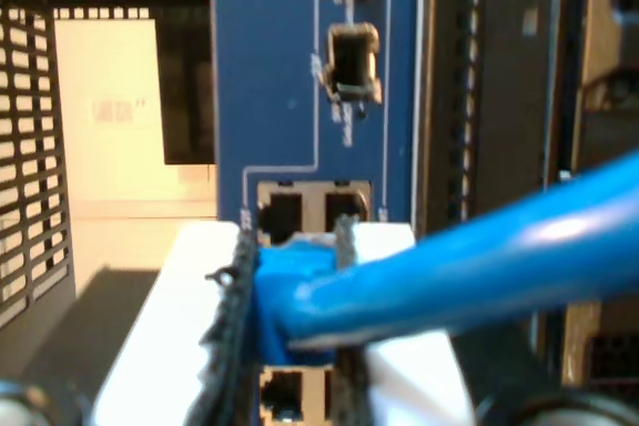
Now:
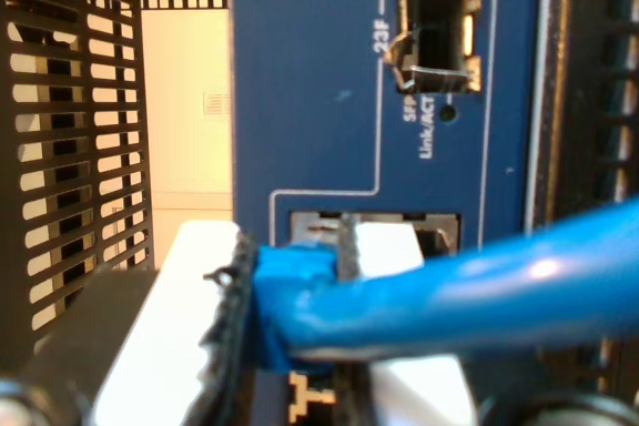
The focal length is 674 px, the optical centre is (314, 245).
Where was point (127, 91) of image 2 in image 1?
[42, 99]
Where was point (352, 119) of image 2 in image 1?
[298, 118]
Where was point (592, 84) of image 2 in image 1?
[448, 96]
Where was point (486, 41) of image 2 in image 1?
[383, 69]
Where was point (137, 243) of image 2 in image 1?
[55, 244]
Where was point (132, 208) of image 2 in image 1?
[49, 210]
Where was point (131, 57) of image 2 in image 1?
[45, 67]
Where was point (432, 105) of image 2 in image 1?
[350, 109]
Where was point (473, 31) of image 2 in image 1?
[375, 63]
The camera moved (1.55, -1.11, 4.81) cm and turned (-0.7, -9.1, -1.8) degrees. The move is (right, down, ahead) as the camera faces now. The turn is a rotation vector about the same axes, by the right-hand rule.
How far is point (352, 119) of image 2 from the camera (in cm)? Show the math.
In image 1: (298, 118)
Lens distortion: small
Corrected for the turn = (298, 118) rotated by (0.7, 9.1, 1.8) degrees = (410, 109)
Shift in x = 410 − 352 = 58 px
Pixels from centre = 410 − 314 = 96 px
Depth = (focal length × move right − pixels from centre × move ahead) / shift = (674 × 1.55 − 96 × 4.81) / 58 = (1044.7 − 461.76) / 58 = 582.94 / 58 = 10.1 cm
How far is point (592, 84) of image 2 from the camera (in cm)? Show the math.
In image 1: (448, 96)
Lens distortion: small
Corrected for the turn = (448, 96) rotated by (0.7, 9.1, 1.8) degrees = (570, 86)
Shift in x = 570 − 592 = -22 px
Pixels from centre = 570 − 314 = 256 px
Depth = (focal length × move right − pixels from centre × move ahead) / shift = (674 × 1.55 − 256 × 4.81) / (-22) = (1044.7 − 1231.36) / (-22) = -186.66 / (-22) = 8.5 cm
